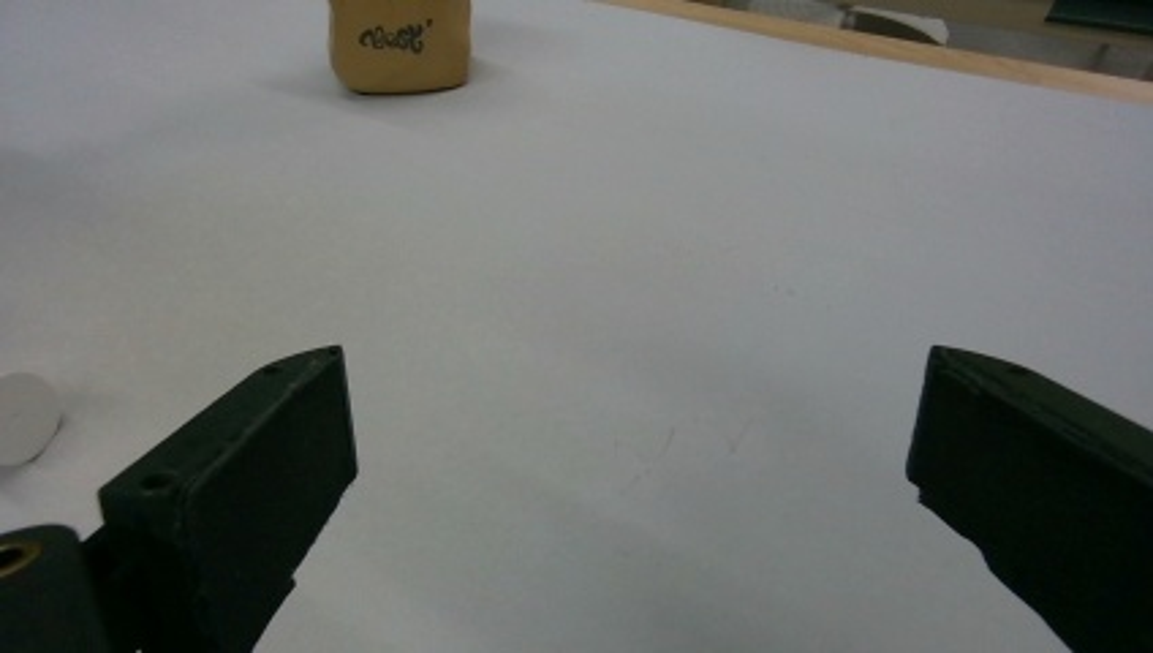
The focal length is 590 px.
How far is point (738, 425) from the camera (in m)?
0.179
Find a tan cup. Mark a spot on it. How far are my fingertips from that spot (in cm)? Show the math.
Where the fingertips would meet: pixel (622, 360), depth ≈ 11.2 cm
Tan cup: pixel (398, 39), depth ≈ 30.5 cm
Forward = object depth − fingertip depth = 30.5 − 11.2 = 19.3 cm
Right of the fingertips ≈ -10.1 cm
Down from the fingertips ≈ -15.5 cm
Total distance = √(forward² + right² + down²) = √(19.3² + (-10.1)² + (-15.5)²) = 26.7 cm
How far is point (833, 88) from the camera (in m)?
0.333
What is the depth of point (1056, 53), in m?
1.124
